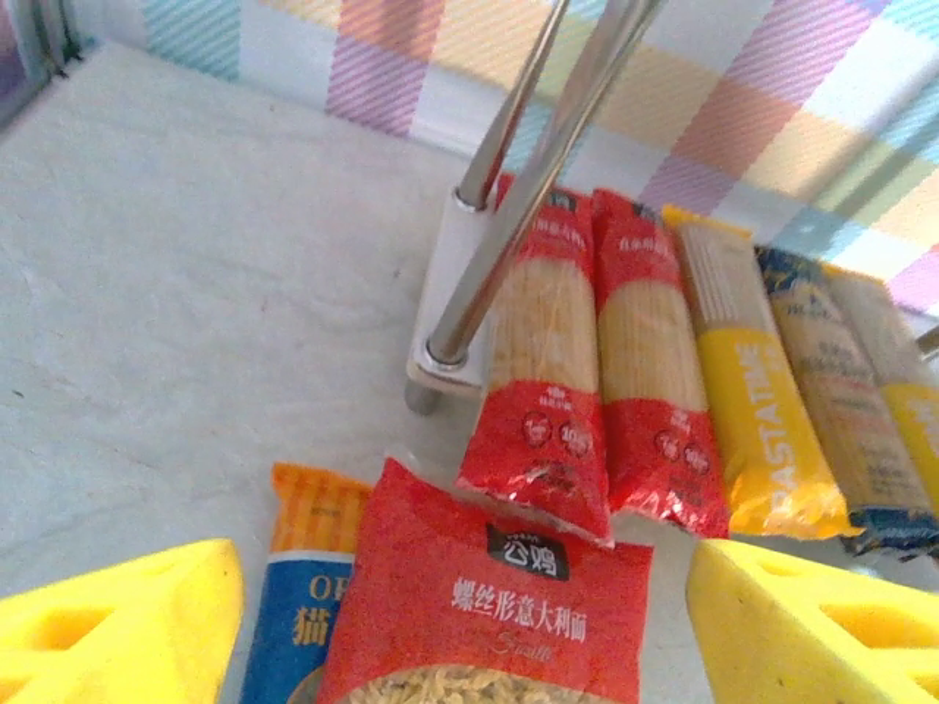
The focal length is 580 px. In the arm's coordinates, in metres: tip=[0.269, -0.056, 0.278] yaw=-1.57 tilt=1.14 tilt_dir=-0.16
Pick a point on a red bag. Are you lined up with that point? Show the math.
Red bag: at (506, 609)
Going straight down, the gripper lands: below the picture
Offset right in the picture ≈ 0.083 m
Offset up in the picture ≈ 0.041 m
Picture right, in the arm's axes = (cos(yaw), sin(yaw)) = (cos(-1.57), sin(-1.57)) = (0.001, -1.000)
Picture up, in the arm's axes = (-sin(yaw), cos(yaw)) = (1.000, 0.001)
Move = offset right × picture right + offset up × picture up = 0.083 × (0.001, -1.000) + 0.041 × (1.000, 0.001) = (0.041, -0.083) m
New position = tip + move = (0.269, -0.056) + (0.041, -0.083) = (0.310, -0.139) m
Distance to move = √(0.041² + (-0.083)²) = 0.093 m
Lined up (within 0.02 m)? 0.093 ≥ 0.02, so no
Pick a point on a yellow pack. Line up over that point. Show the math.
Yellow pack: at (781, 484)
Going straight down, the gripper lands: below the picture
Offset right in the picture ≈ 0.262 m
Offset up in the picture ≈ 0.122 m
Picture right, in the arm's axes = (cos(yaw), sin(yaw)) = (cos(-1.57), sin(-1.57)) = (0.001, -1.000)
Picture up, in the arm's axes = (-sin(yaw), cos(yaw)) = (1.000, 0.001)
Move = offset right × picture right + offset up × picture up = 0.262 × (0.001, -1.000) + 0.122 × (1.000, 0.001) = (0.122, -0.262) m
New position = tip + move = (0.269, -0.056) + (0.122, -0.262) = (0.391, -0.318) m
Distance to move = √(0.122² + (-0.262)²) = 0.289 m
Lined up already (within 0.02 m)? 0.289 ≥ 0.02, so no
